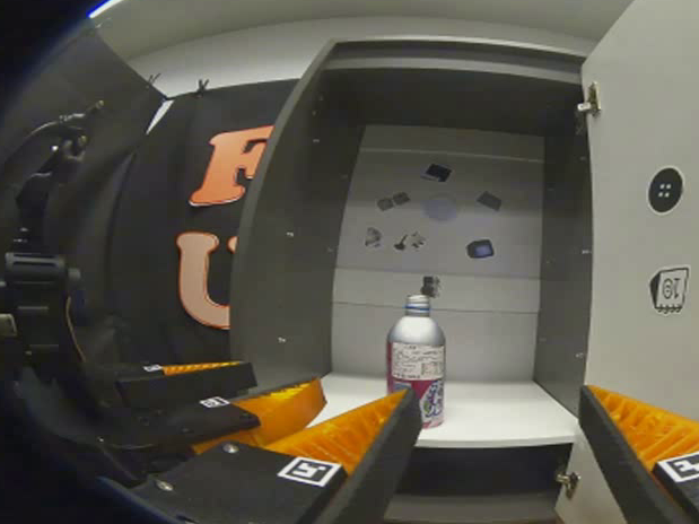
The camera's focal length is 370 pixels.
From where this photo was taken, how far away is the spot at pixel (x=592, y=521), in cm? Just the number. 22.9
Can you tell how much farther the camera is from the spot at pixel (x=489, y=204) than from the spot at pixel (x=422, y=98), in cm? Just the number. 10.0
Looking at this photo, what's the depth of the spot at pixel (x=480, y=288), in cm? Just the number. 65.2
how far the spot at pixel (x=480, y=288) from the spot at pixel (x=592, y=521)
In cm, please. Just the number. 50.6
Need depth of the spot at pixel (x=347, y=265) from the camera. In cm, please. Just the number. 71.7
